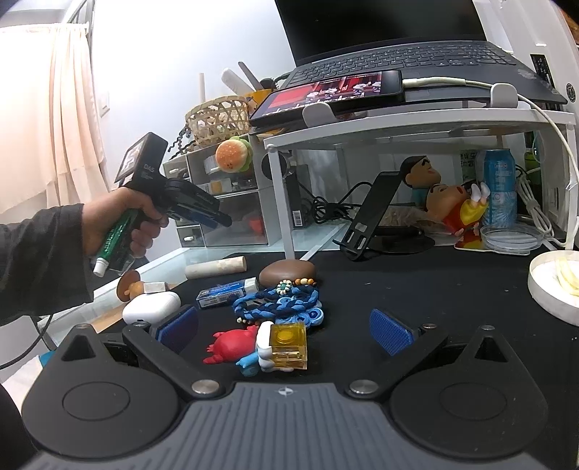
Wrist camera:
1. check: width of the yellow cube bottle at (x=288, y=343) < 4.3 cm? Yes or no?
Yes
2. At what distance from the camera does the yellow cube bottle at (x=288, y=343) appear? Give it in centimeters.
14.3 cm
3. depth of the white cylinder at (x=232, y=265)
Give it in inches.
12.9 in
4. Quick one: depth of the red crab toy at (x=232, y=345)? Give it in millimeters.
144 mm
